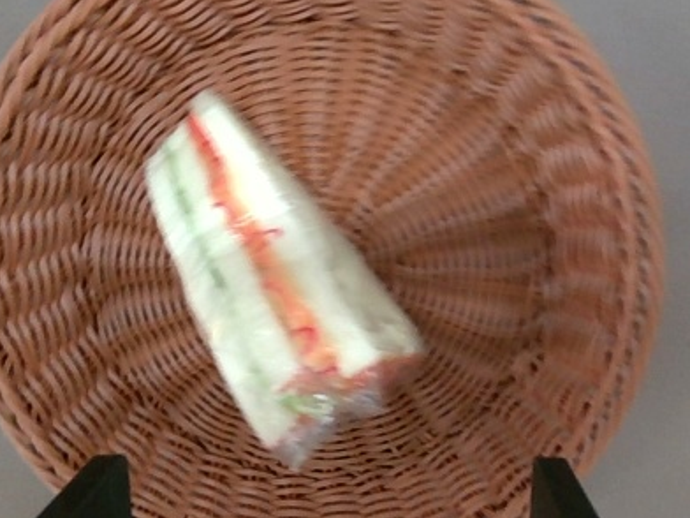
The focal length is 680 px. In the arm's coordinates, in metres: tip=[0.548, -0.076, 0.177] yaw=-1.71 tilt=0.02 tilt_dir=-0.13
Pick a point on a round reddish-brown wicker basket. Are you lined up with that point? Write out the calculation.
Round reddish-brown wicker basket: at (442, 108)
Going straight down, the gripper lands at: (347, 394)
Gap right in the picture ≈ 0.039 m
Gap up in the picture ≈ 0.093 m
Picture right, in the arm's axes = (cos(yaw), sin(yaw)) = (cos(-1.71), sin(-1.71)) = (-0.139, -0.990)
Picture up, in the arm's axes = (-sin(yaw), cos(yaw)) = (0.990, -0.139)
Move = gap right · picture right + gap up · picture up = 0.039 · (-0.139, -0.990) + 0.093 · (0.990, -0.139) = (0.087, -0.052) m
Target = tip + move = (0.548, -0.076) + (0.087, -0.052) = (0.635, -0.128) m
Length of the move = √(0.087² + (-0.052)²) = 0.101 m
Lined up (within 0.02 m)? 0.101 ≥ 0.02, so no
